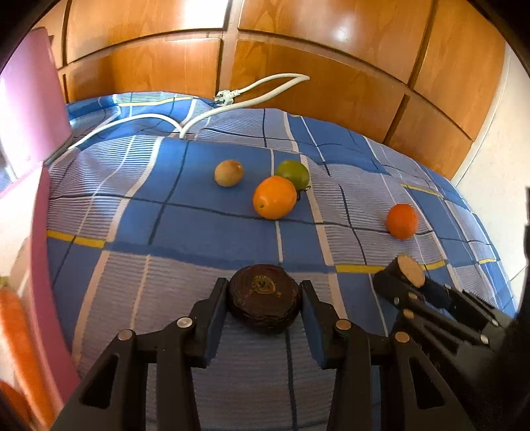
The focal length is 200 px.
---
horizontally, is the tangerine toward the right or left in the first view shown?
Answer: right
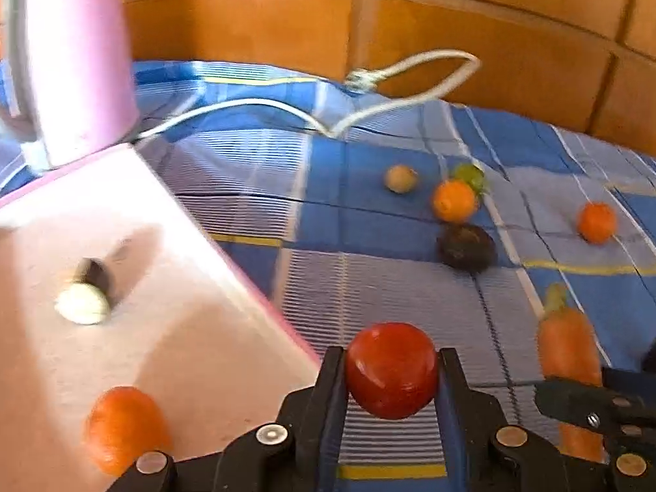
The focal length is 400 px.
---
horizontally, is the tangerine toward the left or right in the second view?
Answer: left
